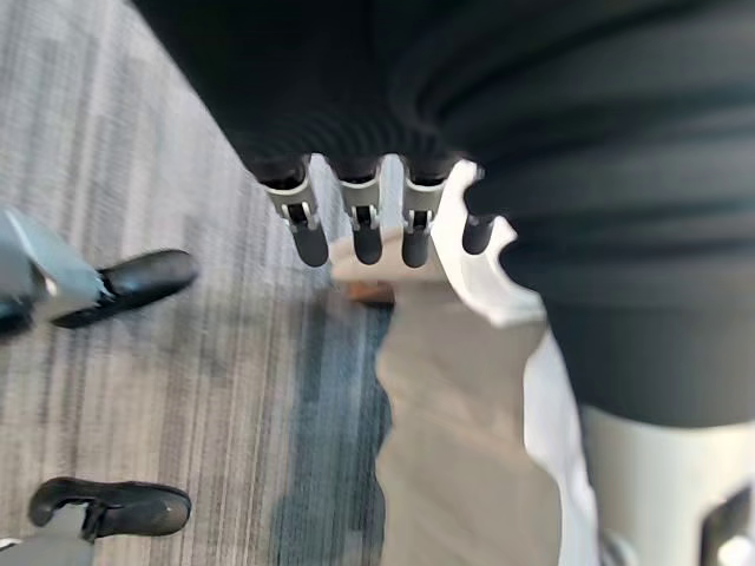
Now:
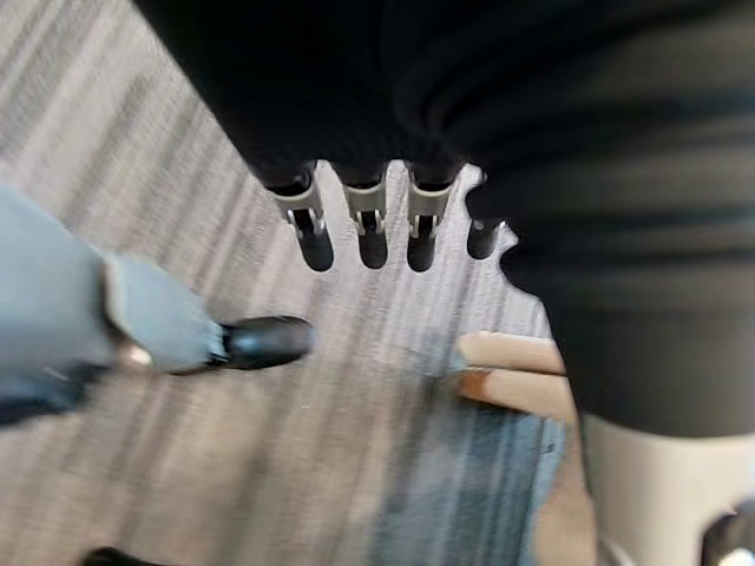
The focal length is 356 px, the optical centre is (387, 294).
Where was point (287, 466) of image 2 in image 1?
[202, 383]
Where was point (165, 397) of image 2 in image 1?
[67, 346]
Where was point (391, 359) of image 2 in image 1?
[279, 279]
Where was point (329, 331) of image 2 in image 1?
[214, 262]
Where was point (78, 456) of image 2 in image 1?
[1, 411]
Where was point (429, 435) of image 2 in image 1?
[328, 336]
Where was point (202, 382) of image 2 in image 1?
[97, 327]
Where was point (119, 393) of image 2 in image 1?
[24, 349]
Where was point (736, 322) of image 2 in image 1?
on the gripper
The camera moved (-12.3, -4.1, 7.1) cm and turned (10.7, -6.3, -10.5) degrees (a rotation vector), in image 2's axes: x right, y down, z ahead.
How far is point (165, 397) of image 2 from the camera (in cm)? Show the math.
In image 1: (67, 346)
Lens distortion: small
With the camera's turn undone = (67, 346) rotated by (-10.7, 6.3, 10.5) degrees = (114, 355)
Disparity in x = 114 - 165 = -51 px
Pixels from centre = 114 - 387 = -273 px
Depth = (focal length · move right - pixels from centre · move ahead) / disparity = (356 · (-12.3) - (-273) · 7.1) / (-51) = (-4378.8 - (-1938.3)) / (-51) = -2440.5 / (-51) = 47.9 cm
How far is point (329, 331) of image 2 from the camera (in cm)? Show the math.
In image 1: (214, 262)
Lens distortion: small
With the camera's turn undone = (214, 262) rotated by (-10.7, 6.3, 10.5) degrees = (263, 302)
Disparity in x = 263 - 329 = -66 px
Pixels from centre = 263 - 387 = -124 px
Depth = (focal length · move right - pixels from centre · move ahead) / disparity = (356 · (-12.3) - (-124) · 7.1) / (-66) = (-4378.8 - (-880.4)) / (-66) = -3498.4 / (-66) = 53.0 cm
